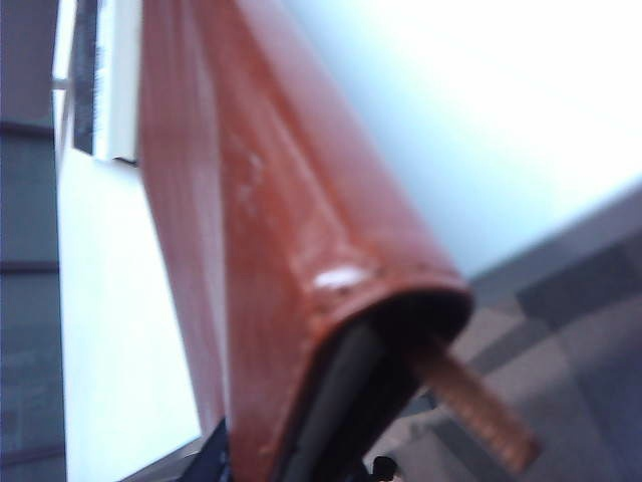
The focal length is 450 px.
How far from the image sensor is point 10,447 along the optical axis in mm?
2541

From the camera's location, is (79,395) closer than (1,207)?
Yes

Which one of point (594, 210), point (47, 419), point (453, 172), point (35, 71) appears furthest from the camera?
point (47, 419)

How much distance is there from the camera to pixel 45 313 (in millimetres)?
2961

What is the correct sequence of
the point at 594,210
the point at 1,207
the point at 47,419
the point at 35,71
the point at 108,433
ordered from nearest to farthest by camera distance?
the point at 594,210
the point at 108,433
the point at 35,71
the point at 47,419
the point at 1,207

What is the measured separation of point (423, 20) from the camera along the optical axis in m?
0.103

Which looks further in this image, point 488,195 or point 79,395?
point 79,395

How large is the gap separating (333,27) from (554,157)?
0.259 feet

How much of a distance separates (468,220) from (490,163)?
1.2cm

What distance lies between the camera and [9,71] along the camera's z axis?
798mm

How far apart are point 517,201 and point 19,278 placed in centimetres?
353.9

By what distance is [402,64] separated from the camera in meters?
0.108

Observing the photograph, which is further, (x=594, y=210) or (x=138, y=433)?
(x=138, y=433)

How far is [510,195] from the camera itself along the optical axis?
8.5 cm

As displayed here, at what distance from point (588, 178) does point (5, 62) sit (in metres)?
0.967

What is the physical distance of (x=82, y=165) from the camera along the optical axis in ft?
1.775

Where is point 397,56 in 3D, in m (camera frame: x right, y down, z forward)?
(0.017, -0.044, 0.110)

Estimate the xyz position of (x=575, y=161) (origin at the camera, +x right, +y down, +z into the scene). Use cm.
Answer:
(4.1, -1.3, 7.6)

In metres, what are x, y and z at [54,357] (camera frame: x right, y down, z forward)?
(-1.704, 0.741, 2.871)

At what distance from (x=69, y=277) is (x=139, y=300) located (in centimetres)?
38.7

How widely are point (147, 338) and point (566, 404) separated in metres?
0.751

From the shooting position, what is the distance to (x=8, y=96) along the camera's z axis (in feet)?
2.773

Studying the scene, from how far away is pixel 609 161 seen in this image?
2.82 inches
